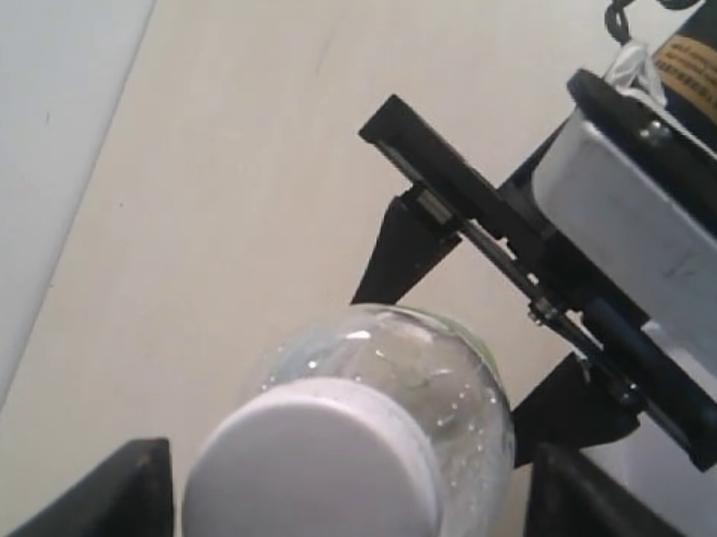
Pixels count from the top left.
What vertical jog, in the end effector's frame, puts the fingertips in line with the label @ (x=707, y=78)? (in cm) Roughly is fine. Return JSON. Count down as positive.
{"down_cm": -6}
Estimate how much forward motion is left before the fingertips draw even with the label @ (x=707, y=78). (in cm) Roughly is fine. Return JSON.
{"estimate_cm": 12}
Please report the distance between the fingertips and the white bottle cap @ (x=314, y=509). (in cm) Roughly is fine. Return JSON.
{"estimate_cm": 2}
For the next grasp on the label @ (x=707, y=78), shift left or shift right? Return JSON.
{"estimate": "right"}
